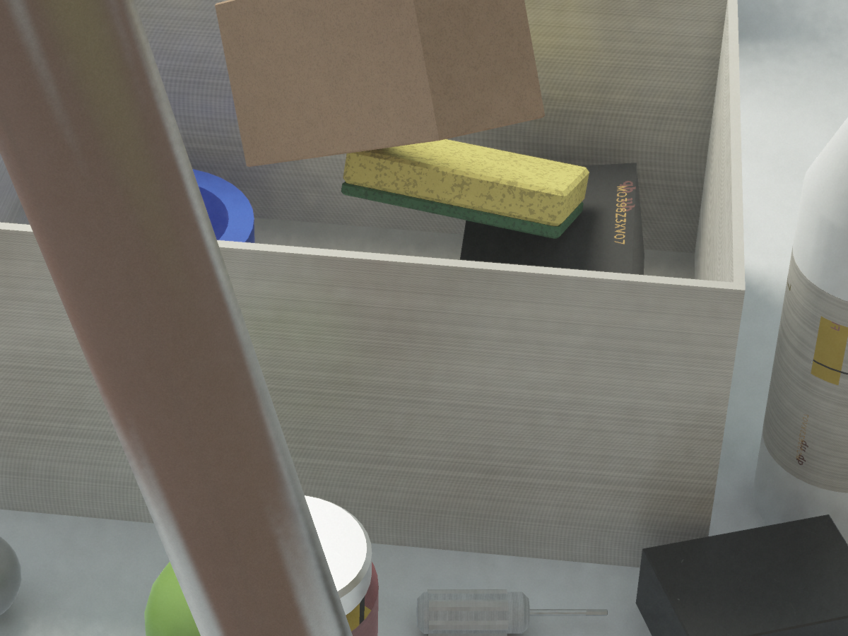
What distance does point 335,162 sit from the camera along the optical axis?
1.189 m

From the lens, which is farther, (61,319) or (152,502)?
(61,319)

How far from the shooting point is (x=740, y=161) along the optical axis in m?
0.977

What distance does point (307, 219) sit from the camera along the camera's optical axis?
1.216 meters

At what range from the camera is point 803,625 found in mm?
928

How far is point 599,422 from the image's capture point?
3.124ft

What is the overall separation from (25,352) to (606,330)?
0.266 meters

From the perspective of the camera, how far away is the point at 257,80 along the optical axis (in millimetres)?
1034

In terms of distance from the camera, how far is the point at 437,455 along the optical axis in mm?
975

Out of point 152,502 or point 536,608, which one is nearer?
point 152,502

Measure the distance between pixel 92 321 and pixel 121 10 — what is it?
9.4 cm

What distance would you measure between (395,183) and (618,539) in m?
0.211

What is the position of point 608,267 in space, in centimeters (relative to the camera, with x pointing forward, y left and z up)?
(106.7, -9.4, 2.6)

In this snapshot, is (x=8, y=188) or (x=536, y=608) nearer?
(x=536, y=608)

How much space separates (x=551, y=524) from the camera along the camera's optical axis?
0.994 metres

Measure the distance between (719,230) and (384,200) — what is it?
16.8 cm

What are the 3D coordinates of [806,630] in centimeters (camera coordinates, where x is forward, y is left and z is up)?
(93.0, -16.9, -13.8)
